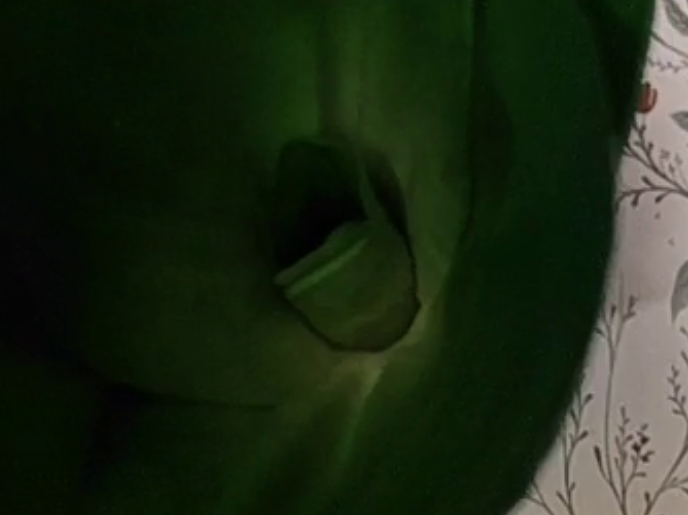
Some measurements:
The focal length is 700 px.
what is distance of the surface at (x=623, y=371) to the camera 26.9 cm
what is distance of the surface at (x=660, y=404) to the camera 25.8 cm
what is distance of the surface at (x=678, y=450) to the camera 25.4 cm
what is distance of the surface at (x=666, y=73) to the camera 23.5 cm
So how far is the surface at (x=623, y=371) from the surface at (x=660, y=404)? 2.1 cm
